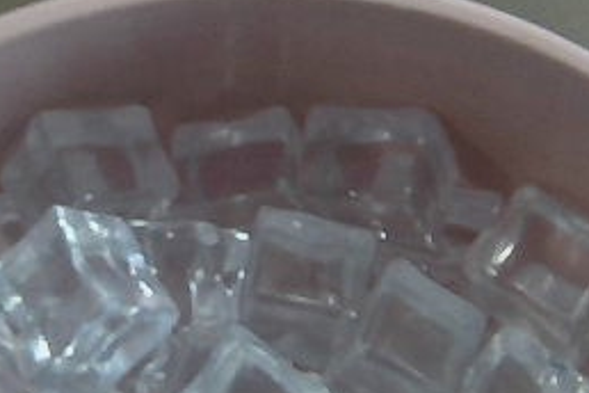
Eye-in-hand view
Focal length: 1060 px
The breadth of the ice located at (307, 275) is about 0.021 m.
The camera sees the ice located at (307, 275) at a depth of 0.193 m.
